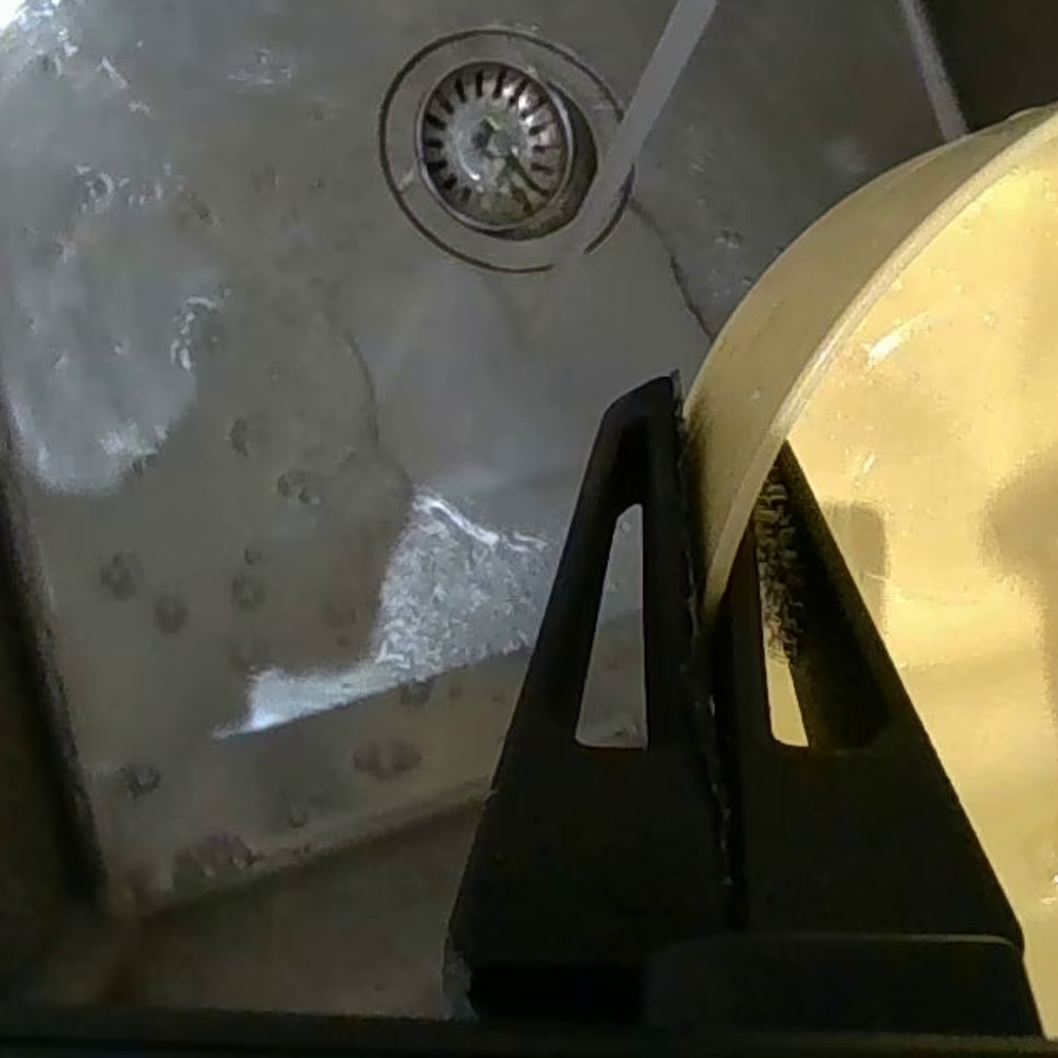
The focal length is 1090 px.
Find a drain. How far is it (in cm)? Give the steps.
Pixel: (494, 114)
Endpoints: (494, 30), (507, 270)
Apparent size = √((507 − 494)² + (270 − 30)²) = 240 px
True size ≈ 10.7 cm
Distance = focal length × true size / apparent size = 1090 × 10.7 / 240 = 48.6 cm
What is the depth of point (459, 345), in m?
0.44
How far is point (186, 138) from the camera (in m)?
0.43
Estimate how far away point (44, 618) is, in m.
0.39
